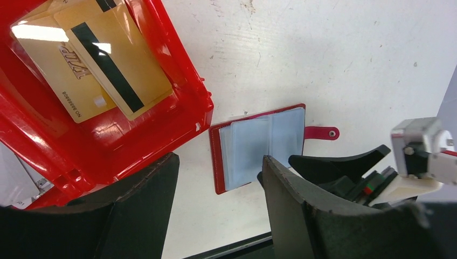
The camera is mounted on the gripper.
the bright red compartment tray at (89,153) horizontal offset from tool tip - left: 120 mm
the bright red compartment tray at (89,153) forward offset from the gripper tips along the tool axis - 35 mm
